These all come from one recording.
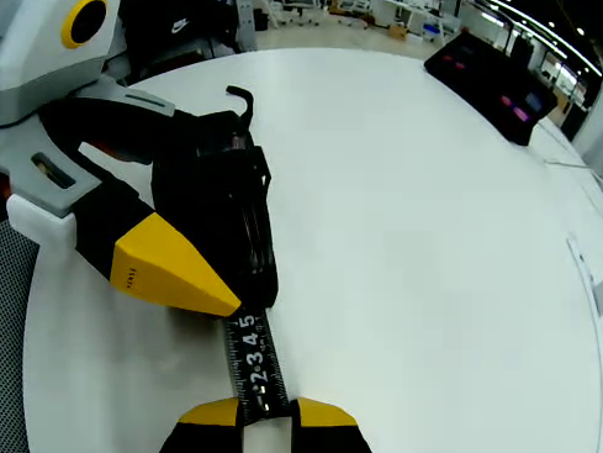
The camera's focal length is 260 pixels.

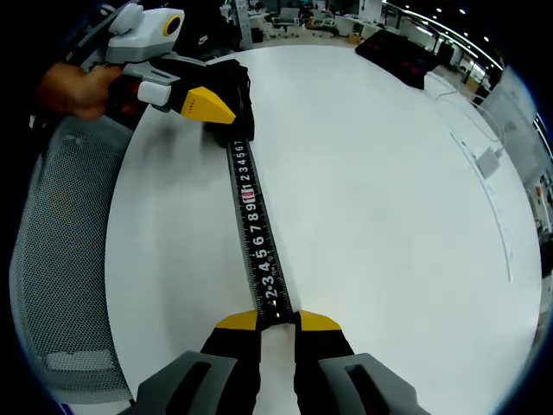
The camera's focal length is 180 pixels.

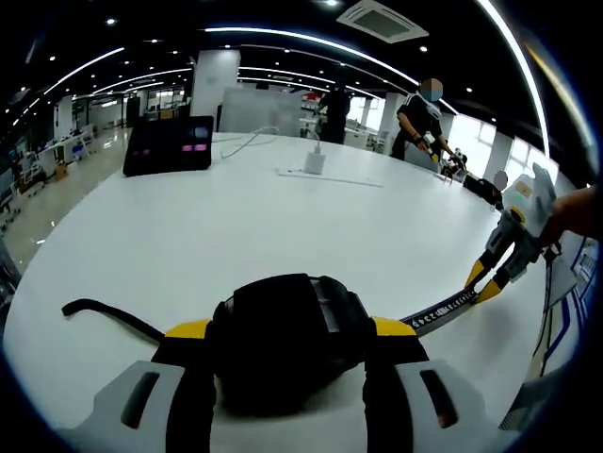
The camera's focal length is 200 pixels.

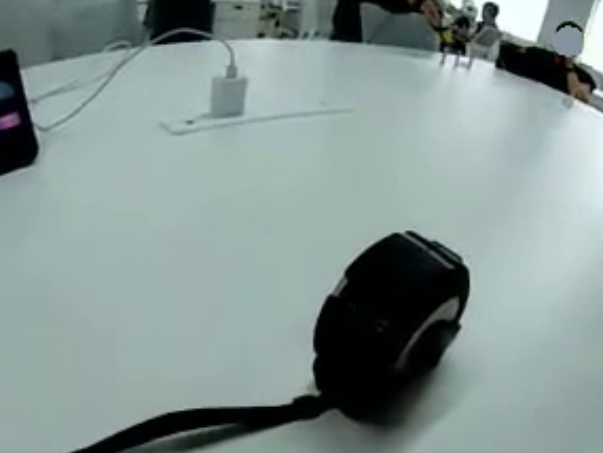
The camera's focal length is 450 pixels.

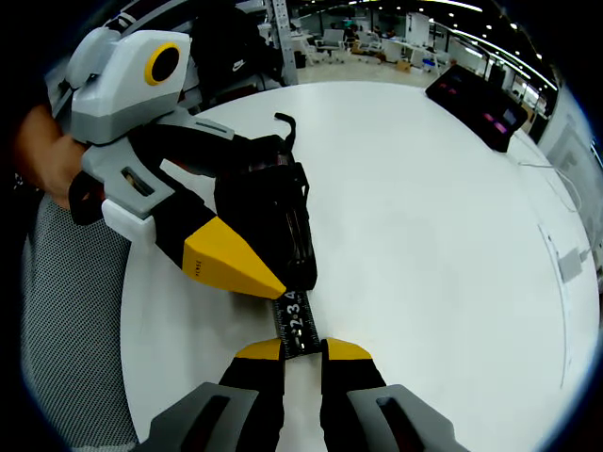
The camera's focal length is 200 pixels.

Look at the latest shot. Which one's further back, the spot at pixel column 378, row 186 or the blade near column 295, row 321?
The spot at pixel column 378, row 186.
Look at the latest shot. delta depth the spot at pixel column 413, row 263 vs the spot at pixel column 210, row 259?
6.1 centimetres.
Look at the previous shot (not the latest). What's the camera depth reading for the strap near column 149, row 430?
18.0 centimetres.
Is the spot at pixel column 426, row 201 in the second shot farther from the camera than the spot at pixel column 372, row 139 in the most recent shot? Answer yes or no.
No.
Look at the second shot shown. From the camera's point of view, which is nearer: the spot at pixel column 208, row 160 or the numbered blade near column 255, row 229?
The numbered blade near column 255, row 229.
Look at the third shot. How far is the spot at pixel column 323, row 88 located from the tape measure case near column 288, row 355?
671.6 centimetres.
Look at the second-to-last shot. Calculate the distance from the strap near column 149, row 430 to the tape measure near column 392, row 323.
12.1 centimetres.
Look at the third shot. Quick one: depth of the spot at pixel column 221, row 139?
72.4 centimetres.
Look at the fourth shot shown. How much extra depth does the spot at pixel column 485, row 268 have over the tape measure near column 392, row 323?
18.5 centimetres.
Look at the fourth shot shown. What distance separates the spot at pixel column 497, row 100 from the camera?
106.4 centimetres.
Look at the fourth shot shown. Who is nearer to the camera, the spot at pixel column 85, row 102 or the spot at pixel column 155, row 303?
The spot at pixel column 155, row 303.
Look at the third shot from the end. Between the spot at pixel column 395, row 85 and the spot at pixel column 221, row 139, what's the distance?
577.1 centimetres.
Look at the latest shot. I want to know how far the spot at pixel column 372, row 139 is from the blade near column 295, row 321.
22.4 centimetres.
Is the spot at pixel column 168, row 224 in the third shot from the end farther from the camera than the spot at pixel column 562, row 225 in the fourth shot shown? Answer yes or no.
No.
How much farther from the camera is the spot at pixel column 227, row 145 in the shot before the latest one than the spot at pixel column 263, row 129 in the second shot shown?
31.9 centimetres.
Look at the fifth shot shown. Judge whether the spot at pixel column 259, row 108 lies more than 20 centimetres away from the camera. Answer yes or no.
Yes.
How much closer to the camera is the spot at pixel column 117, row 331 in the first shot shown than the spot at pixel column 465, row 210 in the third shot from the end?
46.5 centimetres.
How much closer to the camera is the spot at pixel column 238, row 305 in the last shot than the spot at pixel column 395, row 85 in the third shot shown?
381.1 centimetres.
